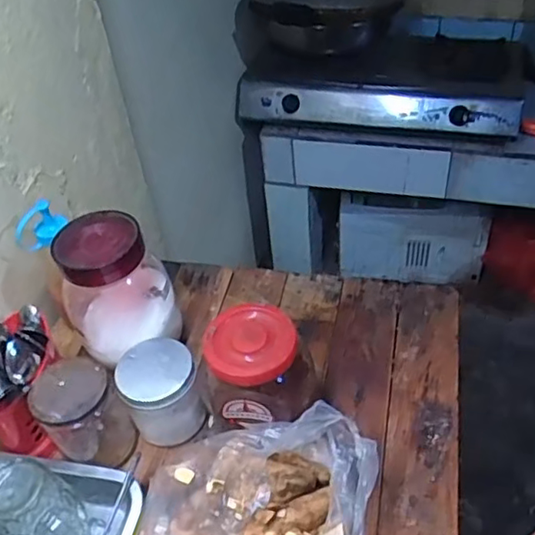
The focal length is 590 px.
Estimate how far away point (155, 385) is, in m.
0.67
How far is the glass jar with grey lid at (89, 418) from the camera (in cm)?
67.6
